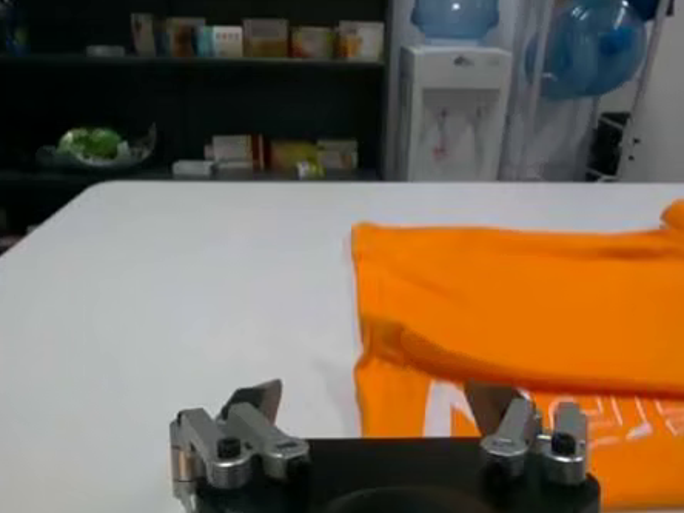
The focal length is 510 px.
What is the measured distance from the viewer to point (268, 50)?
1.687m

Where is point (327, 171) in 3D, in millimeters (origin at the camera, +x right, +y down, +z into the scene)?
(-50, -290, 1765)

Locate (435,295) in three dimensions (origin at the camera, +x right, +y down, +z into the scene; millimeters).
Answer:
(72, 30, 392)

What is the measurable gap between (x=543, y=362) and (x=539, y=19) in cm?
152.8

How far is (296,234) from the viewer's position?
500mm

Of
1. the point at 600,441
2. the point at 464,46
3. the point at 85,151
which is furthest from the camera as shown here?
the point at 85,151

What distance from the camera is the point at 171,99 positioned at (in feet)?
6.003

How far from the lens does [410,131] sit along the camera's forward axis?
1.554 m

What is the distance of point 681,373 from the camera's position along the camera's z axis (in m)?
0.304

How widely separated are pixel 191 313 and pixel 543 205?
15.93 inches

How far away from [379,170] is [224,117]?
59.6 cm

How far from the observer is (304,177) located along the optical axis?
66.62 inches

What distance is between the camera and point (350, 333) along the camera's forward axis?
34.9 cm

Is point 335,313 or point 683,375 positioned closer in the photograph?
point 683,375

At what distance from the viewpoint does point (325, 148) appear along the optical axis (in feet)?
5.957

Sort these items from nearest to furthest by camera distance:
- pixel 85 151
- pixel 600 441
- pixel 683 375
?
pixel 600 441, pixel 683 375, pixel 85 151

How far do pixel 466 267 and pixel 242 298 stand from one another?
0.189 meters

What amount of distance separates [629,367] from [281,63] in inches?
57.78

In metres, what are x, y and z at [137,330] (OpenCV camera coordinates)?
(-0.142, 0.051, 0.354)

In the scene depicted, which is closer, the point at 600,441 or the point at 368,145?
the point at 600,441

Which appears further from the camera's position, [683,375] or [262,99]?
[262,99]

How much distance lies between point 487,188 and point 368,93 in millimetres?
1302

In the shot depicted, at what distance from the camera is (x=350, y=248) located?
471mm
